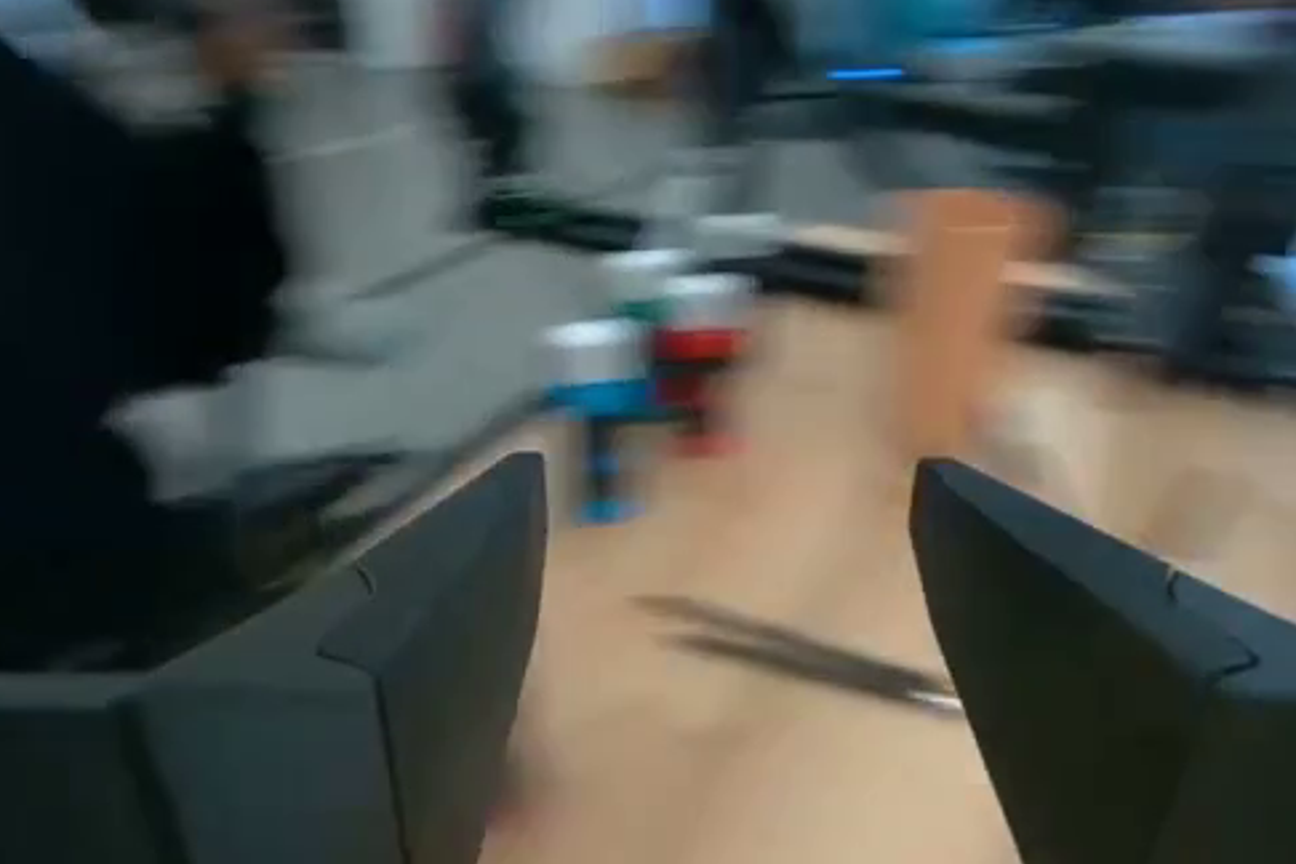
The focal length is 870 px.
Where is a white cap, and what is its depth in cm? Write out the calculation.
Position in the image: (593, 348)
Edge pixels: (549, 357), (645, 347)
Size in the image = sqrt((645 - 549)^2 + (357 - 347)^2) = 97 px
True size: about 4.8 cm
Distance = focal length * true size / size in the image = 870 * 4.8 / 97 = 43.1 cm
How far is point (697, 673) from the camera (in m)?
0.349
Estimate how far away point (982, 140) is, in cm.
111.8
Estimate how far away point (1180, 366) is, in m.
0.562
